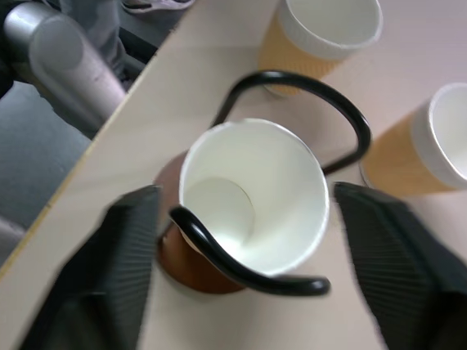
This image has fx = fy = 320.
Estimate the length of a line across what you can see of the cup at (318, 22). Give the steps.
Actual size: about 6.7 cm
Opposite edges: (277, 7), (373, 43)
Size in the image = sqrt((373 - 277)^2 + (43 - 7)^2) = 103 px
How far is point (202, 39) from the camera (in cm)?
28.4
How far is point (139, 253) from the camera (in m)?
0.080
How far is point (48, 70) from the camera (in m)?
0.366
